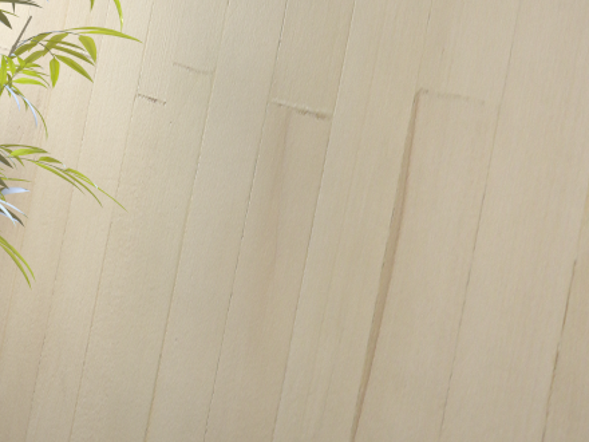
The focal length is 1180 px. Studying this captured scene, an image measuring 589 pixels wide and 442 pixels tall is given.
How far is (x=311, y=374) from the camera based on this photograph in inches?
78.8

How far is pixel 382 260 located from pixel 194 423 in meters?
0.57

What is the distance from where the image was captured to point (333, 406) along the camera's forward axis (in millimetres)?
1956

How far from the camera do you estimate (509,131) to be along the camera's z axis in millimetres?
1685

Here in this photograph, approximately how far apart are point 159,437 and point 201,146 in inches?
21.3

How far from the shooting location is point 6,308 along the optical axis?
9.35ft

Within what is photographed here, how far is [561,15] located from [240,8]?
2.53 feet

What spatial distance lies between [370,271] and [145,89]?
777 millimetres

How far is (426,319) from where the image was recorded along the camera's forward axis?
180cm

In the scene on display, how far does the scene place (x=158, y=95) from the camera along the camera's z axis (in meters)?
2.41

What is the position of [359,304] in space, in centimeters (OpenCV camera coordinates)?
(10, 13, 192)

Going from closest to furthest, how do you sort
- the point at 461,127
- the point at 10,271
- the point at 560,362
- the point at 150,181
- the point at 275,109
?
the point at 560,362 < the point at 461,127 < the point at 275,109 < the point at 150,181 < the point at 10,271

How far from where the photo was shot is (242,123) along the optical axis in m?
2.19

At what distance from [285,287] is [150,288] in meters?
0.42

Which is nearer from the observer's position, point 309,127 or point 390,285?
point 390,285

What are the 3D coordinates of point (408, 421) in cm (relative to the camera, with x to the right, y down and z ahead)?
(17, 29, 182)

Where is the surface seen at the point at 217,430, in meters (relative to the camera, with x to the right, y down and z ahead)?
(-0.13, 0.36, 2.20)

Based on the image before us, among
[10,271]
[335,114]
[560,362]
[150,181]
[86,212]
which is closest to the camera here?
[560,362]

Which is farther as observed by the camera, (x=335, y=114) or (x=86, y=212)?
(x=86, y=212)

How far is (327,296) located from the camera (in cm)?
198

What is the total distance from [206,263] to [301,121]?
36 centimetres

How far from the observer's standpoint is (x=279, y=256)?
6.83ft

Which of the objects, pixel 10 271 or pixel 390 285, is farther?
pixel 10 271
